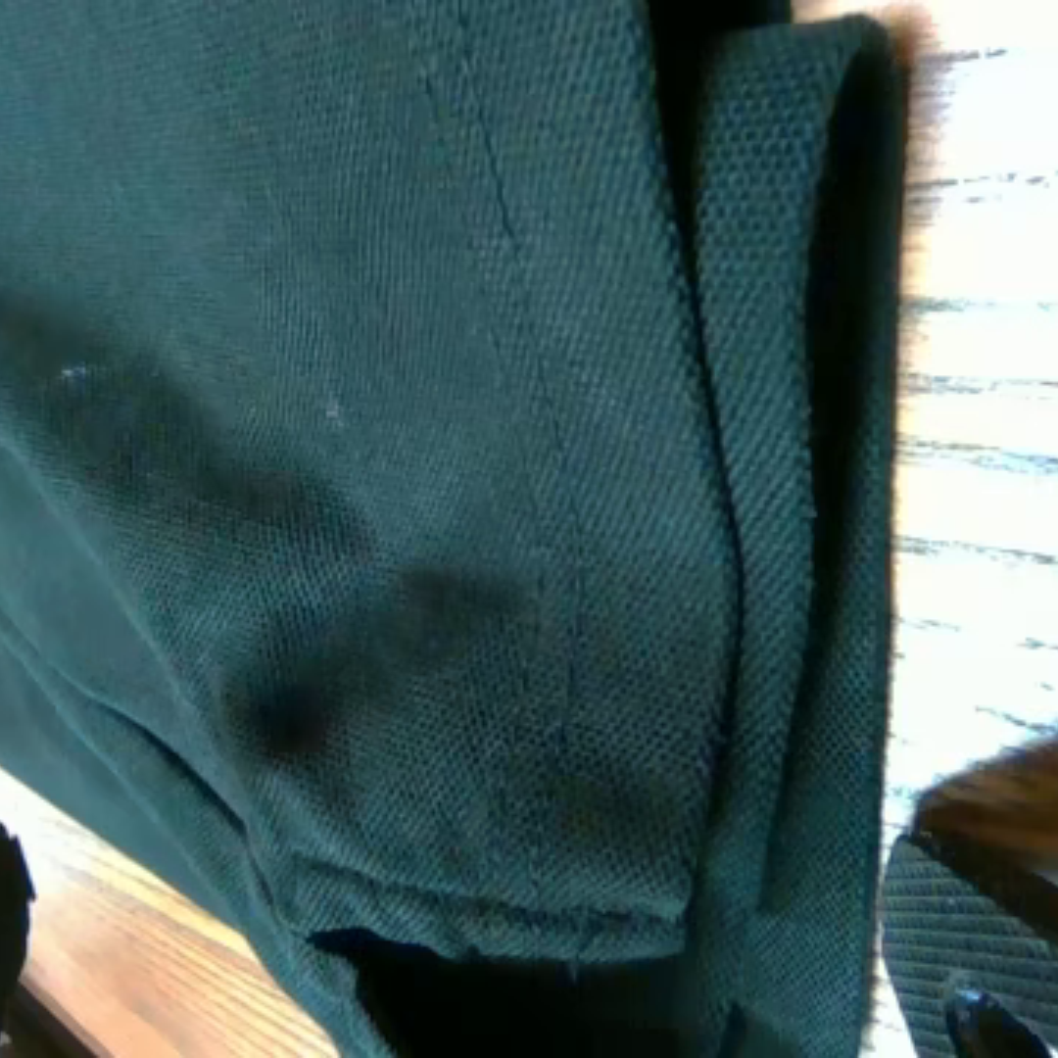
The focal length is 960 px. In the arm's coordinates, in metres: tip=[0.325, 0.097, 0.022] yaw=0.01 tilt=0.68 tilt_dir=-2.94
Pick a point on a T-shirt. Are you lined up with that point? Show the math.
T-shirt: at (248, 365)
Spot straight below the gripper: (472, 853)
Gap right in the image ≈ -0.048 m
Gap up in the image ≈ 0.035 m
Image right, in the arm's axes = (cos(yaw), sin(yaw)) = (cos(0.01), sin(0.01)) = (1.000, 0.010)
Image up, in the arm's axes = (-sin(yaw), cos(yaw)) = (-0.010, 1.000)
Move = gap right × image right + gap up × image up = -0.048 × (1.000, 0.010) + 0.035 × (-0.010, 1.000) = (-0.048, 0.035) m
New position = tip + move = (0.325, 0.097) + (-0.048, 0.035) = (0.277, 0.132) m
Length of the move = √((-0.048)² + 0.035²) = 0.059 m
Lined up (within 0.02 m)? 0.059 ≥ 0.02, so no
